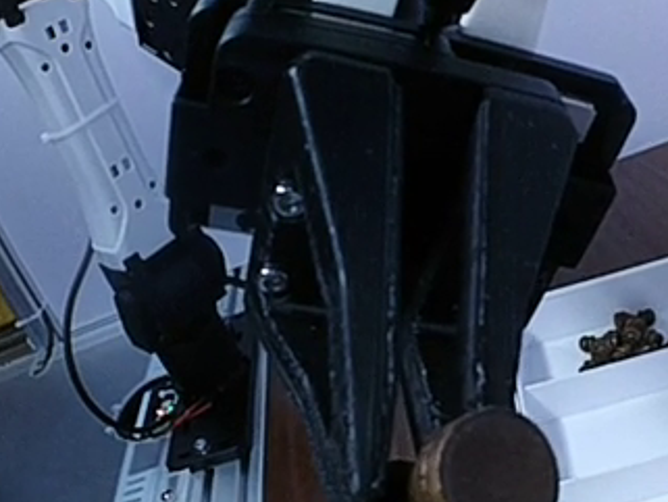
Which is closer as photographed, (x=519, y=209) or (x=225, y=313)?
(x=519, y=209)

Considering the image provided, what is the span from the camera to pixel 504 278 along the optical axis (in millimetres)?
111

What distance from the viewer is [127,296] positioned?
1.663 ft

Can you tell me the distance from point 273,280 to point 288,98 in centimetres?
4.0

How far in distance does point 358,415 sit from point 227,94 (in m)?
0.074

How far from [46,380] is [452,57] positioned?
71.3 cm

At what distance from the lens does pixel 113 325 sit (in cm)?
76.3

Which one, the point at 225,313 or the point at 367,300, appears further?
the point at 225,313

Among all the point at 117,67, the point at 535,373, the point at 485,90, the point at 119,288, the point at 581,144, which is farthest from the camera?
the point at 117,67

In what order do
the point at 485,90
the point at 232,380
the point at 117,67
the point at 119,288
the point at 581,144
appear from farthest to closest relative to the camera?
the point at 117,67, the point at 232,380, the point at 119,288, the point at 581,144, the point at 485,90

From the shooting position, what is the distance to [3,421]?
2.269 feet

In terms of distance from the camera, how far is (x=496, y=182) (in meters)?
0.119

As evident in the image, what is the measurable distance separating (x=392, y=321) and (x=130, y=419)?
0.551 metres

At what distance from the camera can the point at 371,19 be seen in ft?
0.474

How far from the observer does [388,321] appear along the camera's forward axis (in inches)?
4.10

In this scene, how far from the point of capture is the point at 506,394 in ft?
0.334

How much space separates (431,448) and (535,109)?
7.4 centimetres

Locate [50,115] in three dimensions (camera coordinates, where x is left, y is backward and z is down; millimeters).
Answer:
(192, -447, -90)

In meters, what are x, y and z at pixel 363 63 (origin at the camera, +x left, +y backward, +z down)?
(-0.005, -0.127, -0.035)

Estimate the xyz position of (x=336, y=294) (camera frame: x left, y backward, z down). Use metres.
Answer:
(0.000, -0.107, 0.007)

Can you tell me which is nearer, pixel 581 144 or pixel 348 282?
pixel 348 282

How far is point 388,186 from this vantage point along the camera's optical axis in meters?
0.115

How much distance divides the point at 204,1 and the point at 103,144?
1.141ft
